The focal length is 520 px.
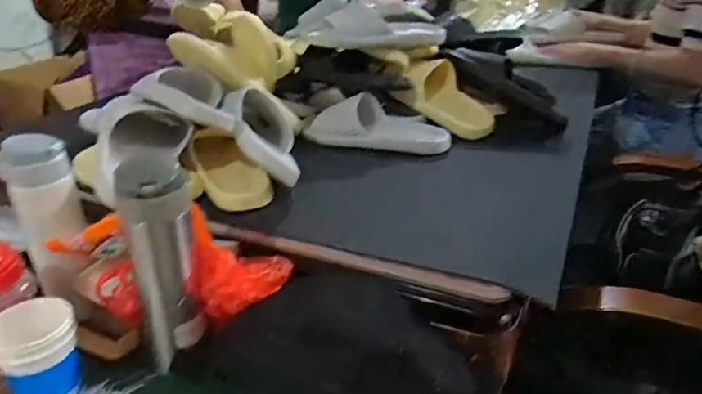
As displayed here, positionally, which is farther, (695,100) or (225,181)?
(695,100)

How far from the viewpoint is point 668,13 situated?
101.1cm

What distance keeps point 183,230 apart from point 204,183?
0.216m

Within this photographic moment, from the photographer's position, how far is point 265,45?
32.23 inches

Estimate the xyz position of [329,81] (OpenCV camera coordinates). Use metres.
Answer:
(-0.039, -0.208, 0.940)

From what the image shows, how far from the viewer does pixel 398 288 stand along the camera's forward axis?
551mm

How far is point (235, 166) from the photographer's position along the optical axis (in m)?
0.735

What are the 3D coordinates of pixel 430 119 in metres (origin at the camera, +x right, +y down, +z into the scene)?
(0.140, -0.135, 0.917)

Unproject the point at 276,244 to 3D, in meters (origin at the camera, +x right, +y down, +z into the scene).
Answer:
(-0.086, 0.055, 0.612)

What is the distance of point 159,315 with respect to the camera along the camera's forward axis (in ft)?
1.731

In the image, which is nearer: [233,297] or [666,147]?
[233,297]

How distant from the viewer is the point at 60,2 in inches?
49.25

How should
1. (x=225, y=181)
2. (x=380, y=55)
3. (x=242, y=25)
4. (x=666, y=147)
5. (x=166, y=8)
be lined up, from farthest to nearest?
(x=666, y=147) > (x=166, y=8) > (x=380, y=55) > (x=242, y=25) > (x=225, y=181)

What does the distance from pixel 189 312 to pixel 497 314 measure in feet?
1.044

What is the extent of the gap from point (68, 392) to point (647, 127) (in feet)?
4.524

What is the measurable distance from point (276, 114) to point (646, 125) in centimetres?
101.4

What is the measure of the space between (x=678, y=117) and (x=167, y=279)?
135.1 cm

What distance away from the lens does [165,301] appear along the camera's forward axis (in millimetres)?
534

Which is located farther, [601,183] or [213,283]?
[601,183]

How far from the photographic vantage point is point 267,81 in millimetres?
908

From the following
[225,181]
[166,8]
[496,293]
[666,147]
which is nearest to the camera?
[496,293]

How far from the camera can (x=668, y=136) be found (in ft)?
4.664

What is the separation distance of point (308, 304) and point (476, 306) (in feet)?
0.557
